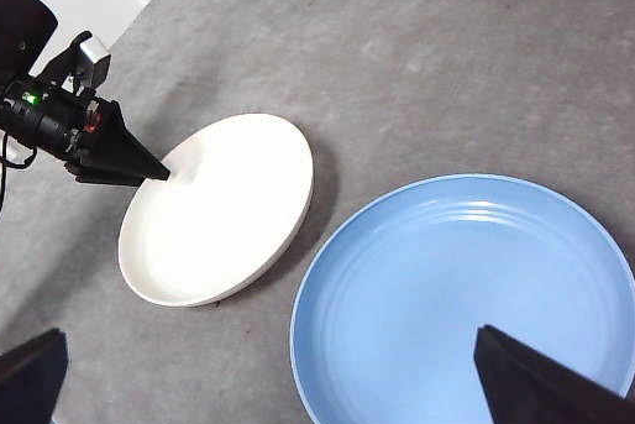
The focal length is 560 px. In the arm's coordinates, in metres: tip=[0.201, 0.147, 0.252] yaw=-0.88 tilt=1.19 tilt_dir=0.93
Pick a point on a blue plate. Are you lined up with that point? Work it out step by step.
Blue plate: at (454, 255)
Where the gripper would land, going straight down: below the picture
Error right in the picture ≈ 0.015 m
Error up in the picture ≈ 0.164 m
Picture right, in the arm's axes = (cos(yaw), sin(yaw)) = (cos(-0.88), sin(-0.88)) = (0.637, -0.771)
Picture up, in the arm's axes = (-sin(yaw), cos(yaw)) = (0.771, 0.637)
Move = error right × picture right + error up × picture up = 0.015 × (0.637, -0.771) + 0.164 × (0.771, 0.637) = (0.136, 0.093) m
Goal = tip + move = (0.201, 0.147) + (0.136, 0.093) = (0.337, 0.240) m
Length of the move = √(0.136² + 0.093²) = 0.165 m
Lined up (within 0.02 m)? 0.165 ≥ 0.02, so no
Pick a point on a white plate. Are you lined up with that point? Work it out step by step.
White plate: at (204, 231)
Where the gripper would land, going straight down: below the picture
Error right in the picture ≈ -0.186 m
Error up in the picture ≈ 0.263 m
Picture right, in the arm's axes = (cos(yaw), sin(yaw)) = (cos(-0.88), sin(-0.88)) = (0.637, -0.771)
Picture up, in the arm's axes = (-sin(yaw), cos(yaw)) = (0.771, 0.637)
Move = error right × picture right + error up × picture up = -0.186 × (0.637, -0.771) + 0.263 × (0.771, 0.637) = (0.084, 0.311) m
Goal = tip + move = (0.201, 0.147) + (0.084, 0.311) = (0.285, 0.458) m
Length of the move = √(0.084² + 0.311²) = 0.322 m
Lined up (within 0.02 m)? 0.322 ≥ 0.02, so no
